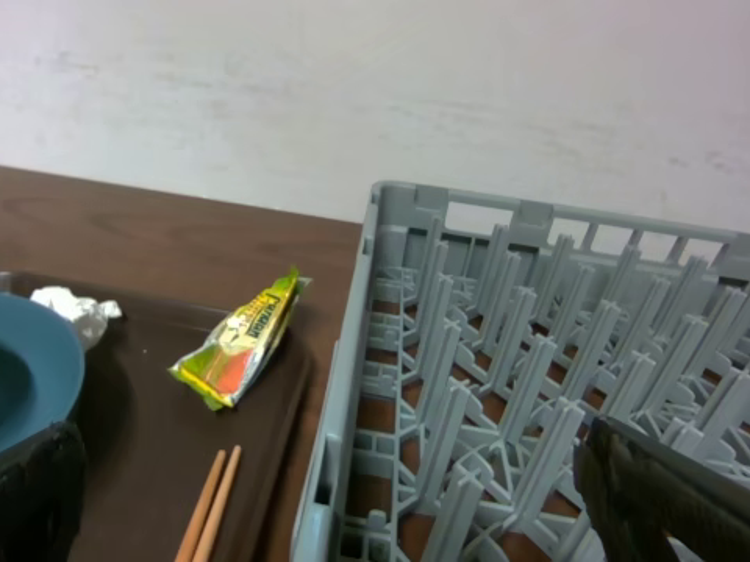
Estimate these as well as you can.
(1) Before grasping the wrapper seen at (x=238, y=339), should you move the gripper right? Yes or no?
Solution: No
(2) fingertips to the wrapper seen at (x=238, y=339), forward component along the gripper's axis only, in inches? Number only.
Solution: 9.7
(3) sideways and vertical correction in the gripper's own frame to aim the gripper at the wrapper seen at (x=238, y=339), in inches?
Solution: left: 2.5 and down: 4.9
